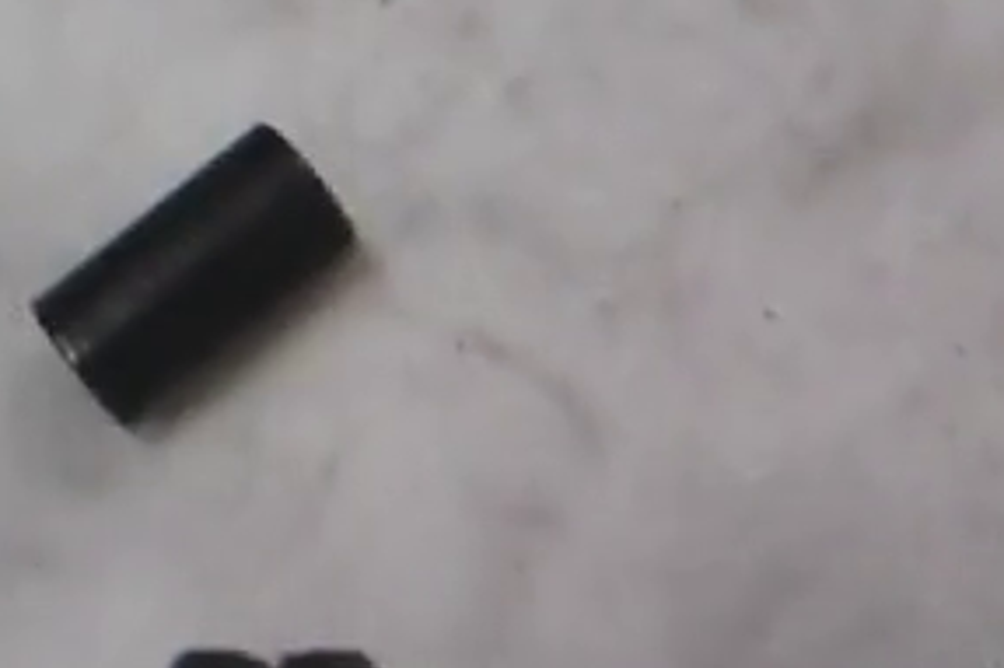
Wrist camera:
Need the sleeve at pixel (194, 271)'s length.
Options: 3.4 cm | 5.8 cm
Answer: 3.4 cm
Judging by the image, how wide do you think the sleeve at pixel (194, 271) is?
Options: 5.7 cm | 9.8 cm | 3.2 cm | 1.9 cm
Answer: 1.9 cm
Range to the sleeve at pixel (194, 271)?
Options: 18.6 cm | 10.0 cm
Answer: 18.6 cm
